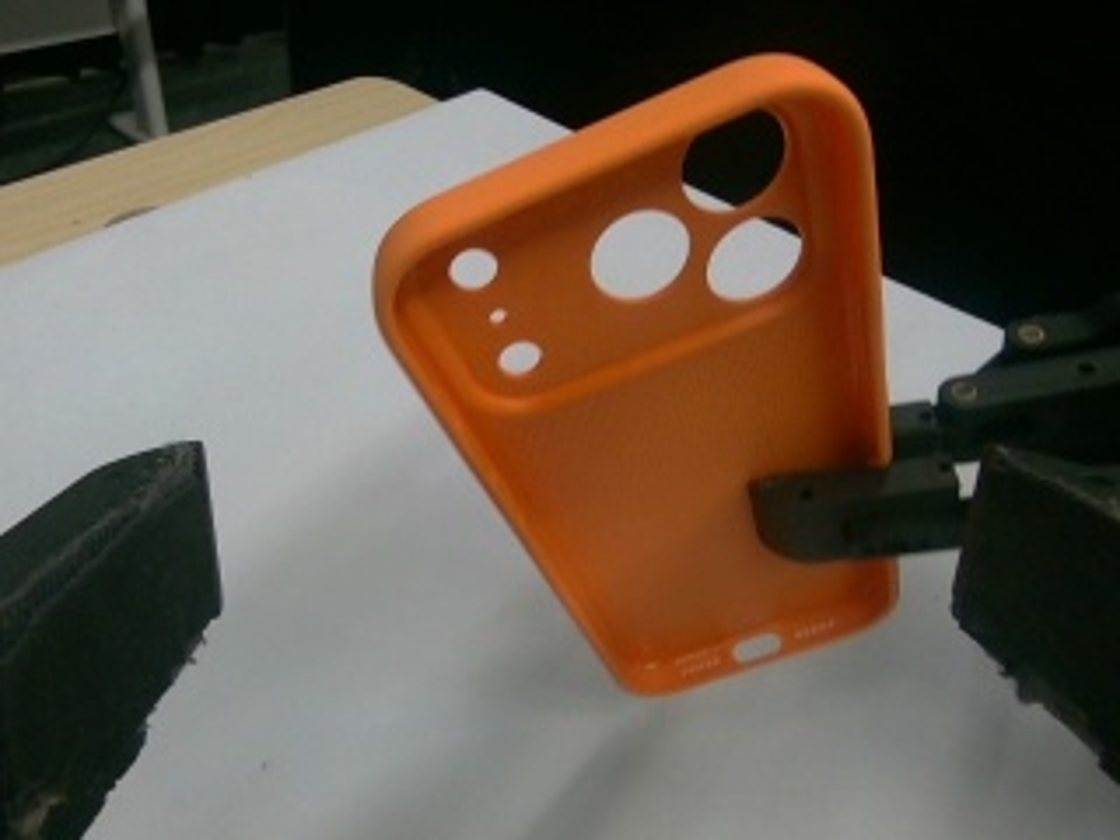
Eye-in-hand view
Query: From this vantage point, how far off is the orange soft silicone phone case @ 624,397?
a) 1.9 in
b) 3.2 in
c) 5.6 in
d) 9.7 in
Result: c)
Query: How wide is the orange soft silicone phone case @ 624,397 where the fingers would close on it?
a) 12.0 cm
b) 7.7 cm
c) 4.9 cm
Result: b)
